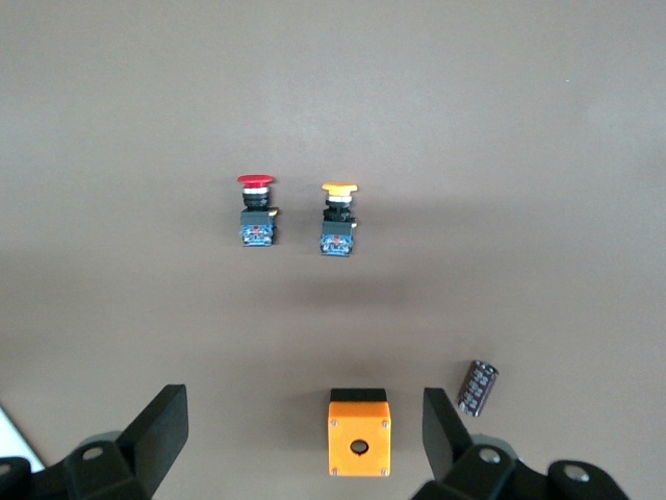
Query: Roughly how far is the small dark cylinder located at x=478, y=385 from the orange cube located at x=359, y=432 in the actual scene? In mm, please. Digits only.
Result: 154
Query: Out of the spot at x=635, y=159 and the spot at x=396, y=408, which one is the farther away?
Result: spot at x=396, y=408
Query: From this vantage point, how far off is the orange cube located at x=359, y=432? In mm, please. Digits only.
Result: 463
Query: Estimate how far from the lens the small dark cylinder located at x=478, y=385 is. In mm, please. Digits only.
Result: 486
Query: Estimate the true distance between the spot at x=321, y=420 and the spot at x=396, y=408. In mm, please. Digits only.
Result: 101
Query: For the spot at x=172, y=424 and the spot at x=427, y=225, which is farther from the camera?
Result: spot at x=427, y=225
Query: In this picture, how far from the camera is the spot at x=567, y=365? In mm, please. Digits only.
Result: 502
